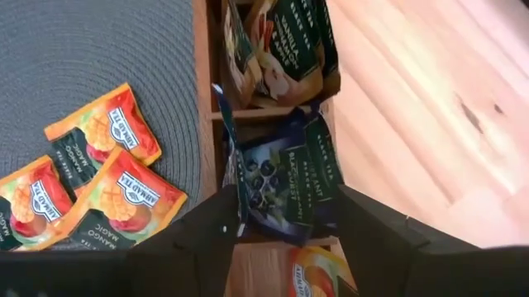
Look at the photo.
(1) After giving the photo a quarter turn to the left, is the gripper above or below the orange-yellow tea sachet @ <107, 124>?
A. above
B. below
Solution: A
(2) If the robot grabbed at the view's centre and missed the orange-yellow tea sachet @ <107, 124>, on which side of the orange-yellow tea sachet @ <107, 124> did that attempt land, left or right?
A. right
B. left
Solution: A
